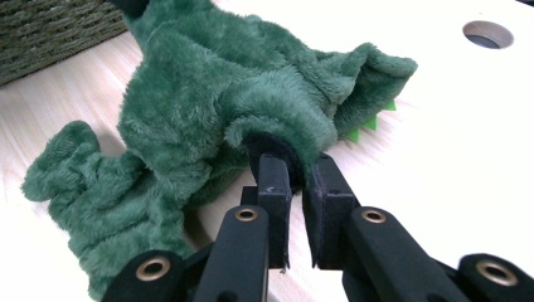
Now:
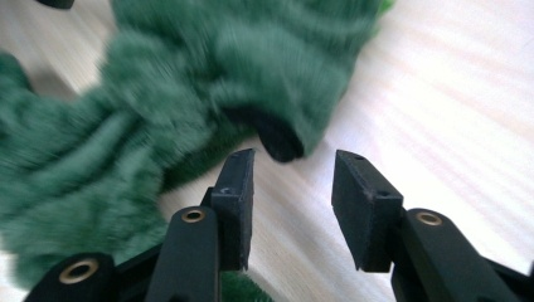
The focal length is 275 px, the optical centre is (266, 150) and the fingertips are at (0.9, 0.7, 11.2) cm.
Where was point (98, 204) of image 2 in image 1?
[141, 239]
